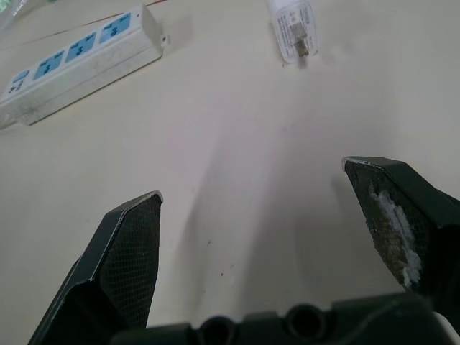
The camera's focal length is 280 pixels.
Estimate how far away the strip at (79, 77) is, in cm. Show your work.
Physical size ≈ 4.8 cm
Endpoints: (64, 48), (88, 94)
Size in pixels = √((88 - 64)² + (94 - 48)²) = 52 px
Depth = focal length · physical size / size in pixels = 280 · 4.8 / 52 = 25.8 cm
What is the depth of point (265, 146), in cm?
15.1
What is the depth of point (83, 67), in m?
0.245
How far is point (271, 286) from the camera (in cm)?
11.6
